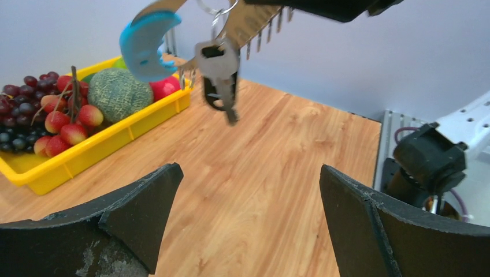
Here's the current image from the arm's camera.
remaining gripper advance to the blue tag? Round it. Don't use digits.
Six centimetres
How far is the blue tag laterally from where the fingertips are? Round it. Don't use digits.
Left: six centimetres
